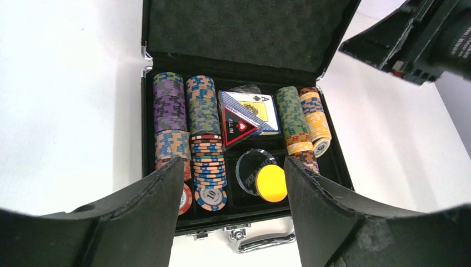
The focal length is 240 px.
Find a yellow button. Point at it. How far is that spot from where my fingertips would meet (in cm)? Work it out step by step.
Where the fingertips would meet: pixel (234, 162), depth ≈ 14.9 cm
Yellow button: pixel (270, 181), depth ≈ 31.8 cm
Forward = object depth - fingertip depth = 31.8 - 14.9 = 16.9 cm
Right of the fingertips ≈ 4.7 cm
Down from the fingertips ≈ 4.5 cm
Straight-line distance = √(forward² + right² + down²) = √(16.9² + 4.7² + 4.5²) = 18.1 cm
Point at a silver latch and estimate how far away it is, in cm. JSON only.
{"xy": [237, 233], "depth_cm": 27.4}
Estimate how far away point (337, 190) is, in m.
0.091
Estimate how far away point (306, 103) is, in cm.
38.9
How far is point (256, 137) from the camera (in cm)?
35.0
